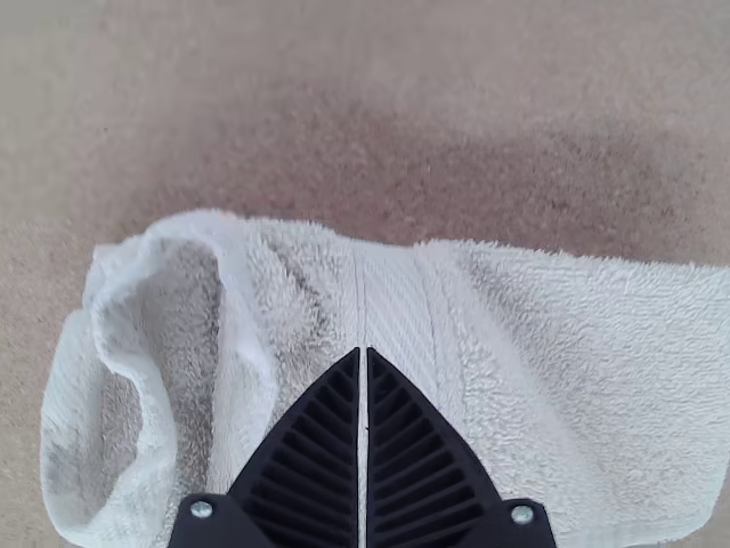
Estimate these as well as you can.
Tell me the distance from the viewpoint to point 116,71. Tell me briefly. Around 19.1 centimetres.
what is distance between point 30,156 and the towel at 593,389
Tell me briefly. Roughly 21.4 centimetres in a straight line.
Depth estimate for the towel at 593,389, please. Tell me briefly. 20.6 centimetres, roughly.
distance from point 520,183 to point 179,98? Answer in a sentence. That's roughly 12.0 centimetres.
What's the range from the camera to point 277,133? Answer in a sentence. That's 19.8 centimetres.
